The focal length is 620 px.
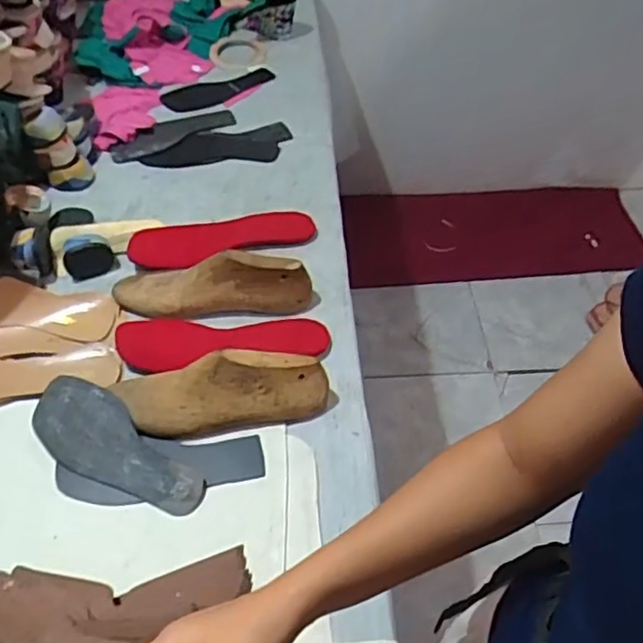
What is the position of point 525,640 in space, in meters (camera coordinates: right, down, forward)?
(0.139, 0.217, 0.425)

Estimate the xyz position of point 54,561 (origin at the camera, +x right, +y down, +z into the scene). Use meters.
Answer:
(-0.246, 0.221, 0.573)

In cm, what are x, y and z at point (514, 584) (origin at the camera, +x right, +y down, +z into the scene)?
(15.5, 21.2, 50.1)

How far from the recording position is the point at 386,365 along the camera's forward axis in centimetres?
168.5

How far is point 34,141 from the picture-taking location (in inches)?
34.90

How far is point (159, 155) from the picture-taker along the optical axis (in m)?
0.991

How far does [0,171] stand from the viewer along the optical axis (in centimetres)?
87.9

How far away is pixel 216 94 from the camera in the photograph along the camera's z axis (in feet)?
3.660

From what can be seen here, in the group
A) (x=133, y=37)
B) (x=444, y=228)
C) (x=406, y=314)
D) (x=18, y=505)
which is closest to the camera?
(x=18, y=505)

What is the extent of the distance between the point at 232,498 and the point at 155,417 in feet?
0.389

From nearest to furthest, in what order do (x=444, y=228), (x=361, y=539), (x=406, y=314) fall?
(x=361, y=539), (x=406, y=314), (x=444, y=228)

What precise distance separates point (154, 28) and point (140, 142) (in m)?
0.337

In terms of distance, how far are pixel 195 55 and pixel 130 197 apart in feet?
1.348

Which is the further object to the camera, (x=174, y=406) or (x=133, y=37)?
(x=133, y=37)

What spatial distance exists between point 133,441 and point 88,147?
0.537 metres

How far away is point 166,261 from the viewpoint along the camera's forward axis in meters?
0.825

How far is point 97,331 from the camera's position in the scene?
0.756m

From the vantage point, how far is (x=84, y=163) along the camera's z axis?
0.943 m

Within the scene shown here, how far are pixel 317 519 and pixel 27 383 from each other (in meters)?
0.363

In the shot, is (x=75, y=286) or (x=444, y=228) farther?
(x=444, y=228)

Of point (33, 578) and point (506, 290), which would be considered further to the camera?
point (506, 290)

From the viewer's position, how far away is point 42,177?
92.4 cm

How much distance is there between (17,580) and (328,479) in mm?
291
